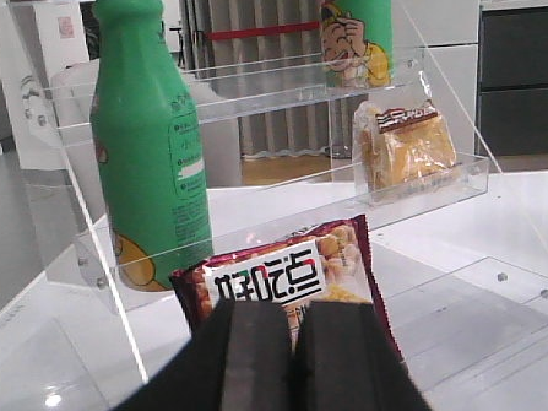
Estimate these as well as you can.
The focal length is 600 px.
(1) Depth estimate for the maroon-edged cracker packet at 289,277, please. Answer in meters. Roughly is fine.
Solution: 0.38 meters
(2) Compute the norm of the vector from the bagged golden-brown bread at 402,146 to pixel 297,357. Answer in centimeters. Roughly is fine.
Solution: 41 centimeters
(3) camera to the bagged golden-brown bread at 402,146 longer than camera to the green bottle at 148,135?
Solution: Yes
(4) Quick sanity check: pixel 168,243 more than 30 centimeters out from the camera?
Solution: Yes
